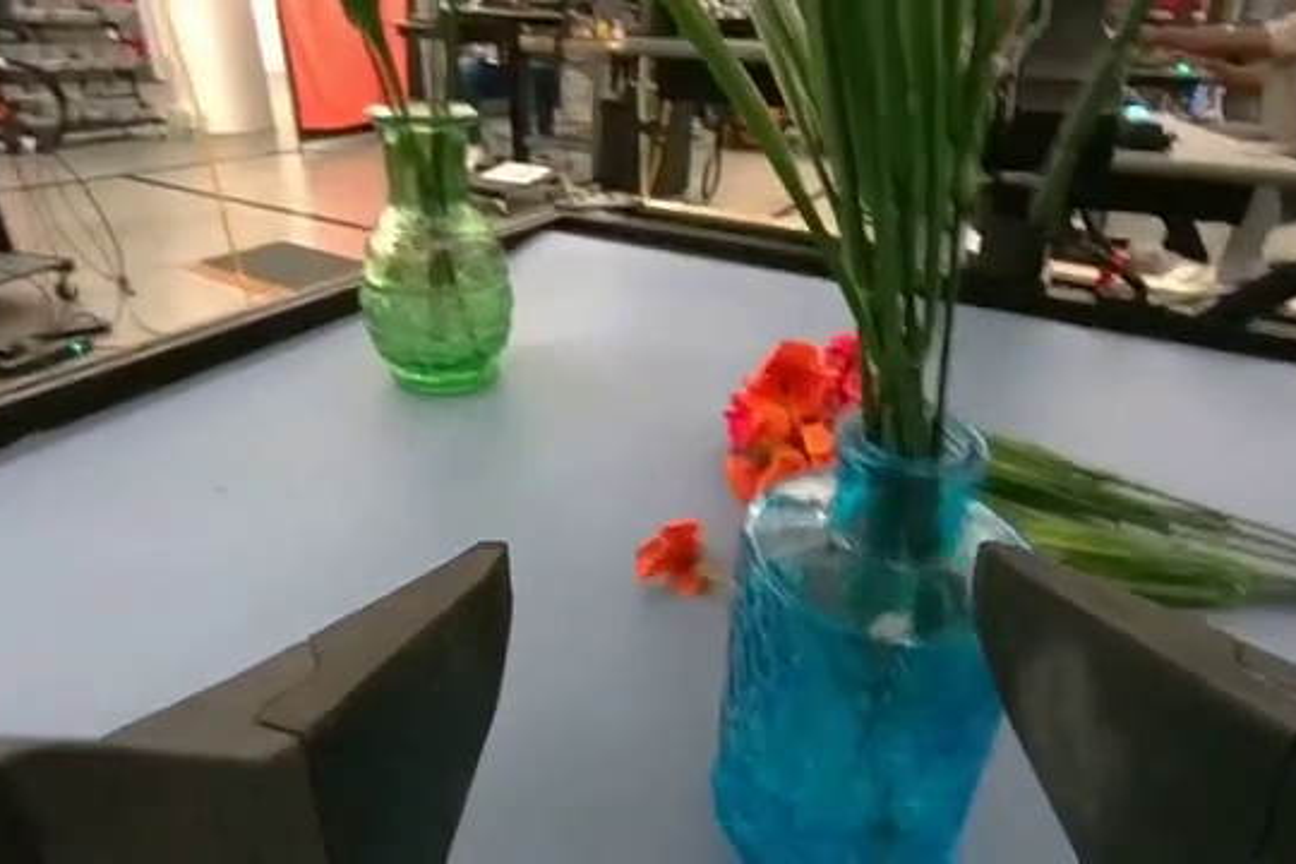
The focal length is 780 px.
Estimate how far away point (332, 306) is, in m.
0.480
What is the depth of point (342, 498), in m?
0.315
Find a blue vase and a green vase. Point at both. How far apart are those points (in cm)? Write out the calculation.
Blue vase: pixel (858, 694), depth ≈ 14.7 cm
Green vase: pixel (438, 301), depth ≈ 37.4 cm
Offset in the image plane ≈ 18.9 cm
Depth offset = 37.4 - 14.7 = 22.7 cm
Distance = √(offset in the image plane² + depth offset²) = √(18.9² + 22.7²) = 29.5 cm
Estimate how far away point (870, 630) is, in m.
0.141
